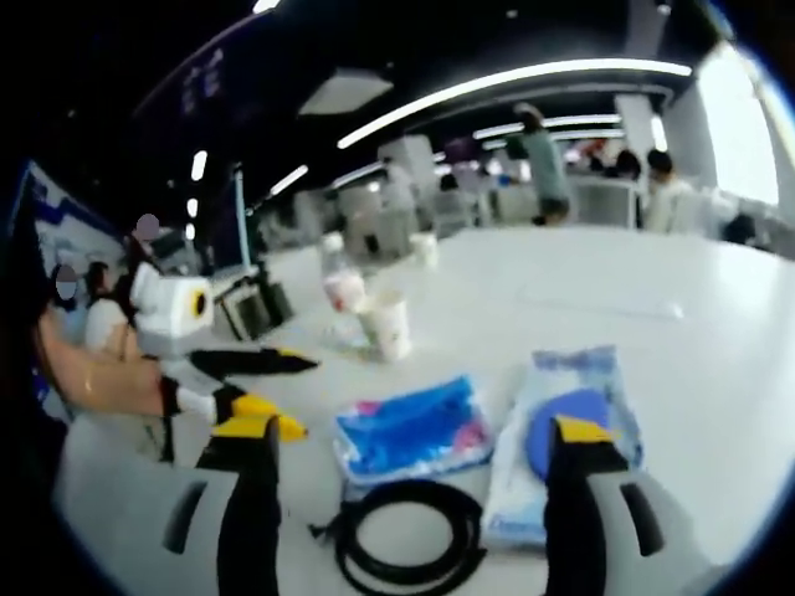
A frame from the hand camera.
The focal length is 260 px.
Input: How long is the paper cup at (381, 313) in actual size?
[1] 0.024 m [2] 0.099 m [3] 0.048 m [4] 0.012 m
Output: 2
